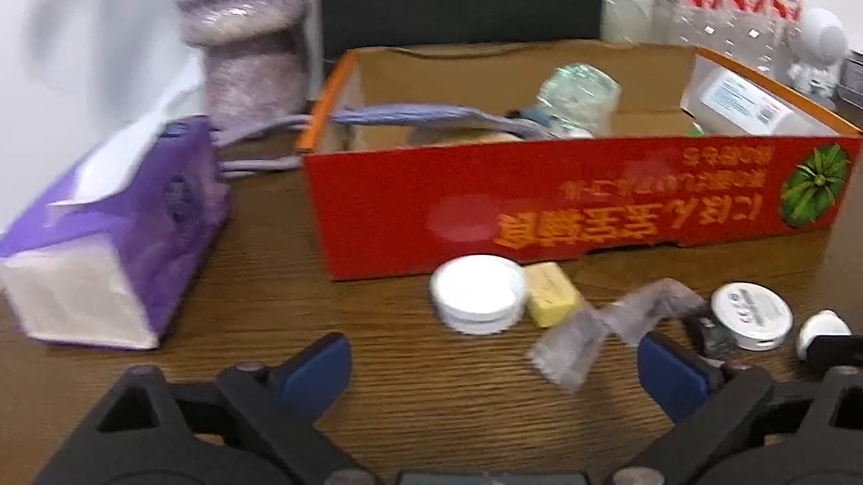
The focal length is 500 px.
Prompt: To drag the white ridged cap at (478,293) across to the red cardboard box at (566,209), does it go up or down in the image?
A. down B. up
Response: B. up

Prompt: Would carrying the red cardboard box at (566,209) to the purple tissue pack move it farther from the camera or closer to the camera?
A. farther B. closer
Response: B. closer

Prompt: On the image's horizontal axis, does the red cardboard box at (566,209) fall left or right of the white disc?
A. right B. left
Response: B. left

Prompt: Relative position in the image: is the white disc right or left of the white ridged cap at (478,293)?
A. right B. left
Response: A. right

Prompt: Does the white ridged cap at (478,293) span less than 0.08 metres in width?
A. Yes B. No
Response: A. Yes

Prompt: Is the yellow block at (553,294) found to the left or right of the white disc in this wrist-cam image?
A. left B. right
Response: A. left

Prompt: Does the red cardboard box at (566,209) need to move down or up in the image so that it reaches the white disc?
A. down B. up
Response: A. down

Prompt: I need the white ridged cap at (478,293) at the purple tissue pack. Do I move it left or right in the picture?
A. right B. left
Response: B. left

